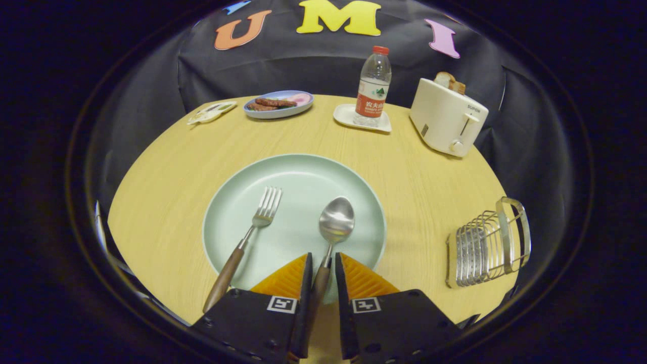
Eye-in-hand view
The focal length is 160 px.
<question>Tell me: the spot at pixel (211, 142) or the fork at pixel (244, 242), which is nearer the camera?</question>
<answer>fork at pixel (244, 242)</answer>
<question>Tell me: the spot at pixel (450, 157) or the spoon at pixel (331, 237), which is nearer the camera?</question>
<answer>spoon at pixel (331, 237)</answer>
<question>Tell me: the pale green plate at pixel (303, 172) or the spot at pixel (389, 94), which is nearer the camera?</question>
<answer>pale green plate at pixel (303, 172)</answer>
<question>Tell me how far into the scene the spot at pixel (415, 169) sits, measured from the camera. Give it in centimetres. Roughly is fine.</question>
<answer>26</answer>
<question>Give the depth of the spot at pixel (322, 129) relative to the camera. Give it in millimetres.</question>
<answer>335</answer>
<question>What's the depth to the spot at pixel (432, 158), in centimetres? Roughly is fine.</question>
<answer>29</answer>
